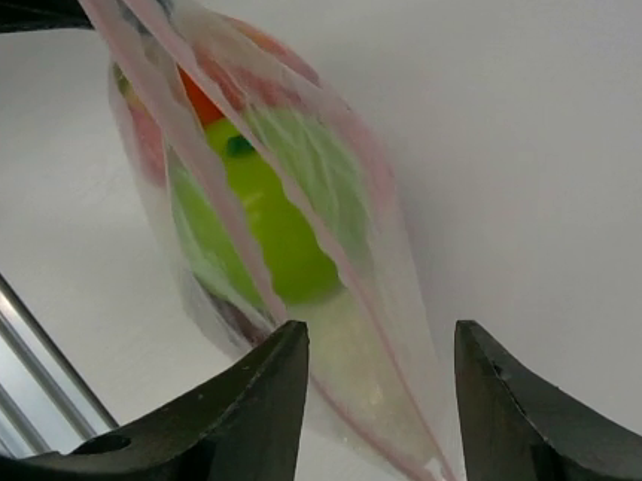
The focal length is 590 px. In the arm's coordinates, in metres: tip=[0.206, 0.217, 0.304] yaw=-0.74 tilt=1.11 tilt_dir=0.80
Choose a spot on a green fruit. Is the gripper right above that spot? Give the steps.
Green fruit: at (303, 273)
Going straight down, the gripper lands at: (353, 372)
Error right in the image ≈ -0.025 m
Error up in the image ≈ 0.029 m
Image right, in the arm's axes = (cos(yaw), sin(yaw)) = (cos(-0.74), sin(-0.74)) = (0.738, -0.674)
Image up, in the arm's axes = (-sin(yaw), cos(yaw)) = (0.674, 0.738)
Move = error right × image right + error up × image up = -0.025 × (0.738, -0.674) + 0.029 × (0.674, 0.738) = (0.001, 0.038) m
Goal = tip + move = (0.206, 0.217) + (0.001, 0.038) = (0.207, 0.255) m
Distance to move = √(0.001² + 0.038²) = 0.038 m
Lined up (within 0.02 m)? 0.038 ≥ 0.02, so no
